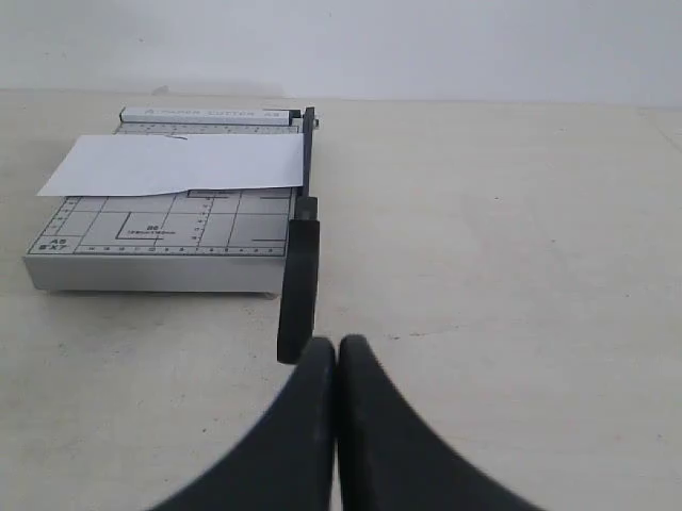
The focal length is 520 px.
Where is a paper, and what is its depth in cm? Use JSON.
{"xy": [104, 164], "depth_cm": 44.4}
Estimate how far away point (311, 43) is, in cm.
61.6
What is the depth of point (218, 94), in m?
0.658
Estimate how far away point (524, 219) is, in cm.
45.9
